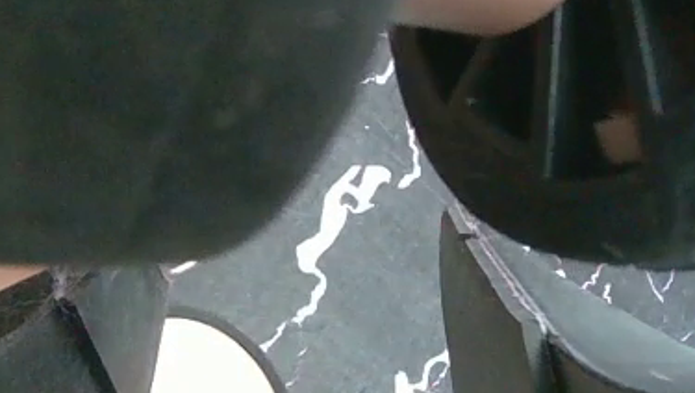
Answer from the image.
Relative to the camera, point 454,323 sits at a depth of 5 in.
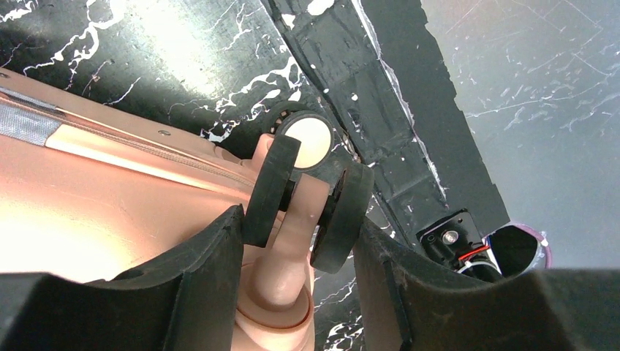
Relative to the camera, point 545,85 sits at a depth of 13 in.
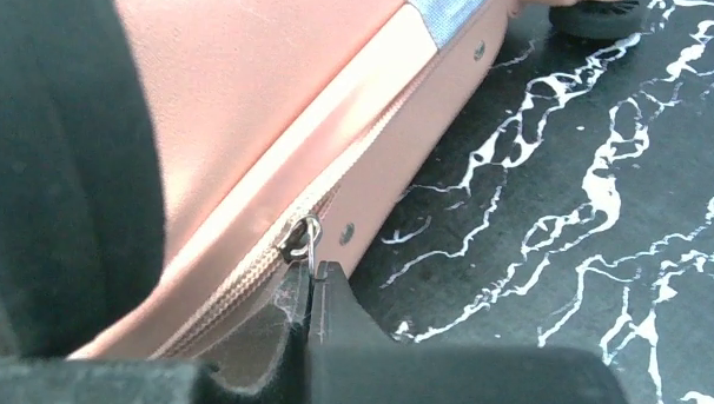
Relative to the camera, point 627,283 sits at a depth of 9 in.
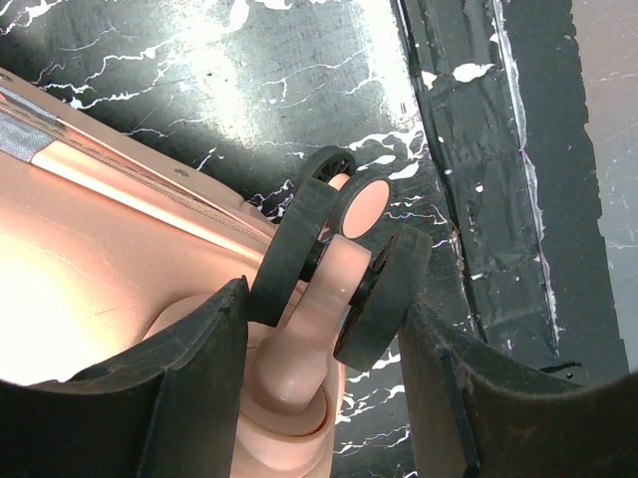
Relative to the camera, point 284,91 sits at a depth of 13 in.
